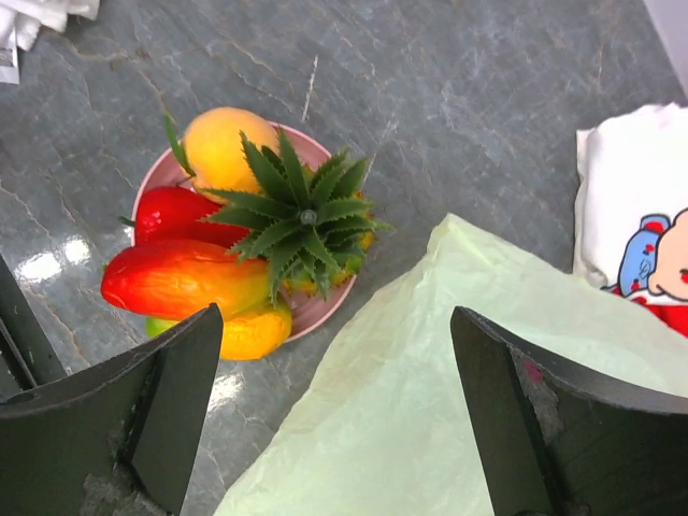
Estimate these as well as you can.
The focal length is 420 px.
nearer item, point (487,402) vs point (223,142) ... Point (487,402).
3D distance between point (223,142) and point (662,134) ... 411 millimeters.
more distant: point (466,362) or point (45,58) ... Point (45,58).
